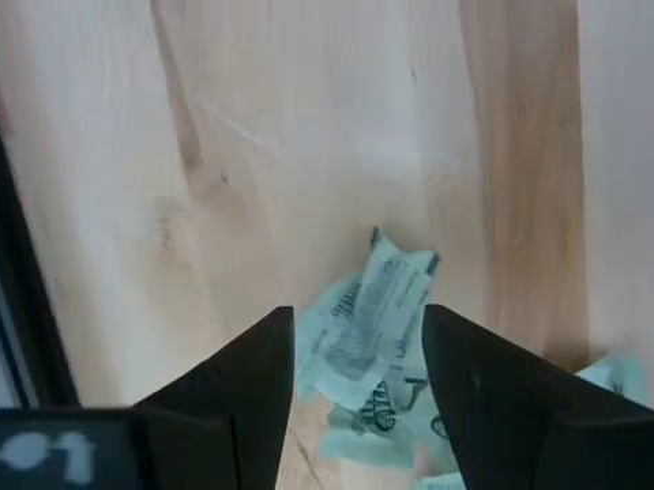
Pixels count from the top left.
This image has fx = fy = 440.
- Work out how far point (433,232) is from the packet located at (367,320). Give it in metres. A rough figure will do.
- approximately 0.03 metres
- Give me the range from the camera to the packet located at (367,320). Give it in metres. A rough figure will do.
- approximately 0.13 metres
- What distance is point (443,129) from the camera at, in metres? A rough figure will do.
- approximately 0.13 metres
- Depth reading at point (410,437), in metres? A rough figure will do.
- approximately 0.15 metres
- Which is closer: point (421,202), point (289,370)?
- point (289,370)
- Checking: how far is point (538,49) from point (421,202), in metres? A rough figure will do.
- approximately 0.05 metres
